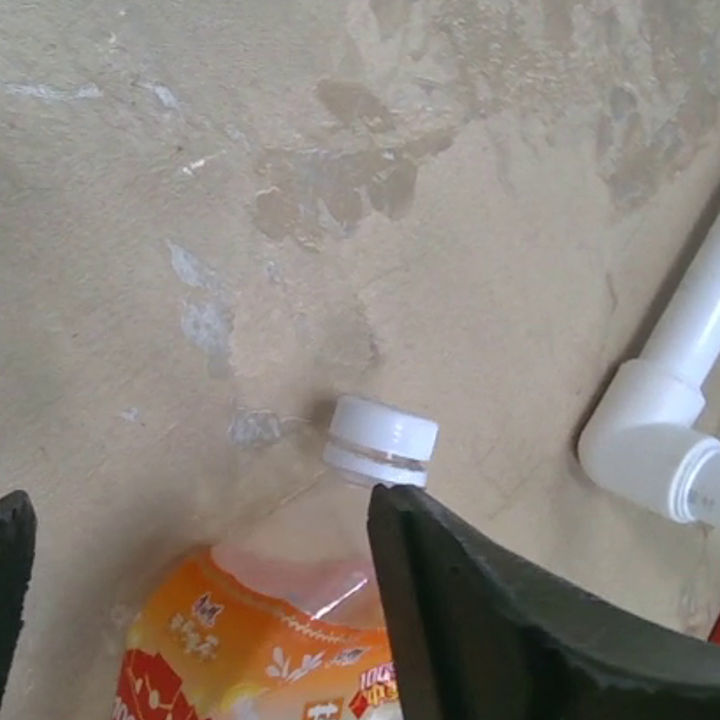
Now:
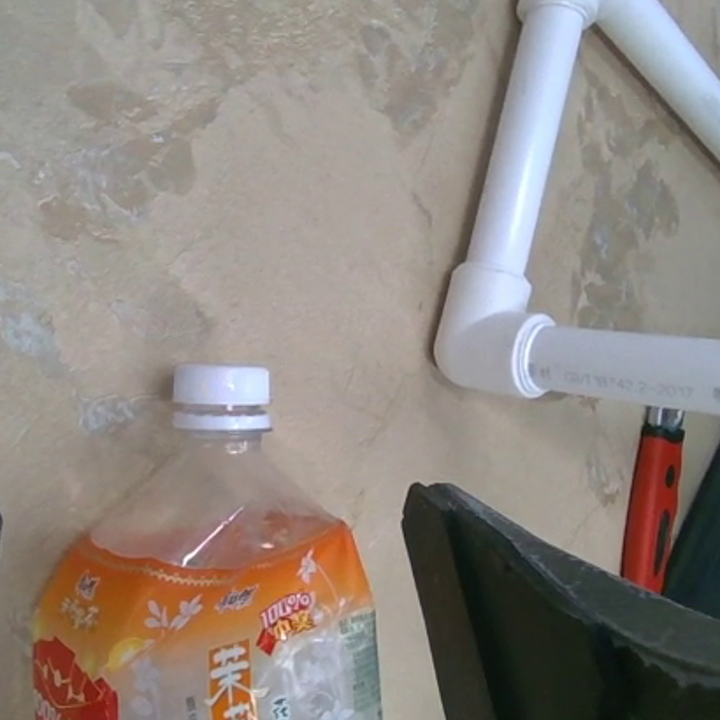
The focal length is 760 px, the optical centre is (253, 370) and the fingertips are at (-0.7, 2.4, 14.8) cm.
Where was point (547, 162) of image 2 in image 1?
out of view
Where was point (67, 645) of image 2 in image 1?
[173, 668]
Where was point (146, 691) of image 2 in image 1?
out of view
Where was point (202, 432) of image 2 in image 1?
[352, 473]
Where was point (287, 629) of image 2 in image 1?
[380, 695]
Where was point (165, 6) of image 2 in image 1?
[436, 17]
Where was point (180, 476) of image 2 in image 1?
[310, 511]
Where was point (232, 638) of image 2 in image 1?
[329, 694]
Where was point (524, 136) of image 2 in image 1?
out of view
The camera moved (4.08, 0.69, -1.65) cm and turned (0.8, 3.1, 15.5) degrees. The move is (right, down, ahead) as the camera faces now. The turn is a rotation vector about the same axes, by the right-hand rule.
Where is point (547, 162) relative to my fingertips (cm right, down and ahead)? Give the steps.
In image 1: out of view, so can't triangulate
Depth: about 32.1 cm
Right of the camera = (x - centre x) * depth / focal length = (547 - 253) * 32.1 / 760 = 12.4 cm
Down from the camera = (y - centre y) * depth / focal length = (162 - 370) * 32.1 / 760 = -8.8 cm
From the fingertips = (right, down, depth) - fingertips = (12.4, -8.8, 32.1) - (-0.7, 2.4, 14.8) = (13.1, -11.2, 17.3) cm
Would the fingertips close on that exact spot? no
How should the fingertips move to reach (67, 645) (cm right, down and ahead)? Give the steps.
In image 1: (173, 668)
Lens distortion: small
With the camera's turn undone = (173, 668) rotated by (-0.8, -3.1, -15.5) degrees = (216, 698)
Parallax in x = 216 - 67 = 149 px
Pixels from centre = 216 - 253 = -37 px
Depth = (focal length * move right - pixels from centre * move ahead) / parallax = (760 * 4.08 - (-37) * (-1.65)) / 149 = (3100.8 - 61.05) / 149 = 3039.75 / 149 = 20.4 cm
Right of the camera = (x - centre x) * depth / focal length = (67 - 253) * 20.4 / 760 = -5.0 cm
Down from the camera = (y - centre y) * depth / focal length = (645 - 370) * 20.4 / 760 = 7.4 cm
From the fingertips = (right, down, depth) - fingertips = (-5.0, 7.4, 20.4) - (-0.7, 2.4, 14.8) = (-4.3, 5.0, 5.6) cm
Would the fingertips close on that exact spot? no
